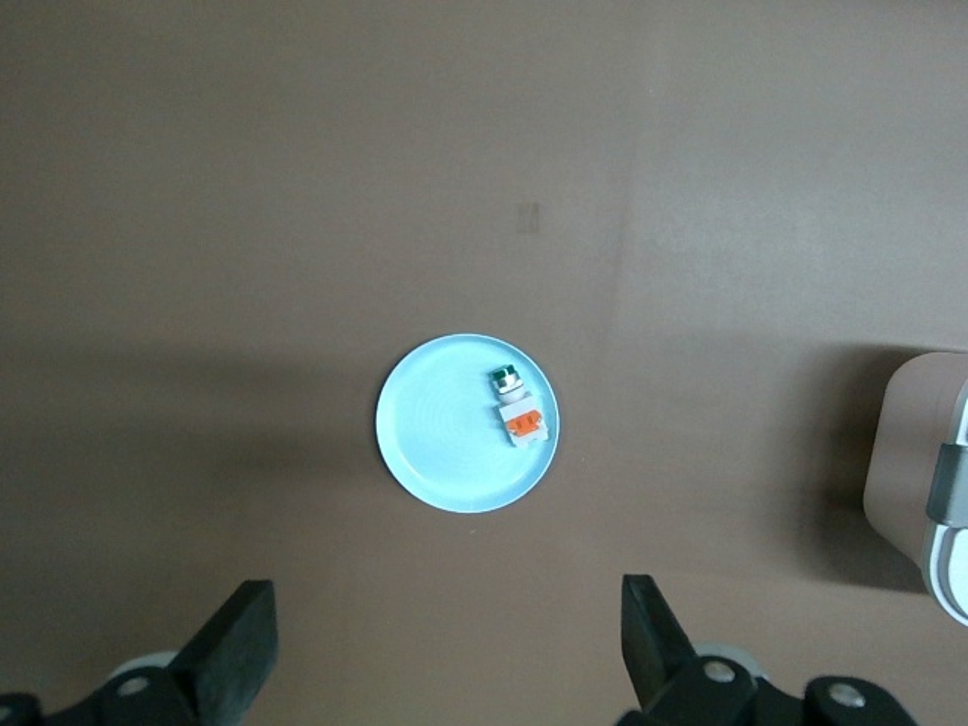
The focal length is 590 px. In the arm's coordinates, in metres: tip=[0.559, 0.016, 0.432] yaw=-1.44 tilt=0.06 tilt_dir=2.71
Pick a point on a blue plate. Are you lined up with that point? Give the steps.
Blue plate: pixel (439, 439)
Where the gripper would land: (493, 370)
Gap right in the image ~ -0.058 m
Gap up in the image ~ -0.070 m
Image right, in the arm's axes = (cos(yaw), sin(yaw)) = (cos(-1.44), sin(-1.44)) = (0.130, -0.991)
Image up, in the arm's axes = (-sin(yaw), cos(yaw)) = (0.991, 0.130)
Move = gap right * image right + gap up * image up = -0.058 * (0.130, -0.991) + (-0.070) * (0.991, 0.130) = (-0.077, 0.048) m
Goal = tip + move = (0.559, 0.016) + (-0.077, 0.048) = (0.482, 0.064) m
Distance to move = sqrt((-0.077)**2 + 0.048**2) = 0.091 m
Lined up (within 0.02 m)? 0.091 >= 0.02, so no
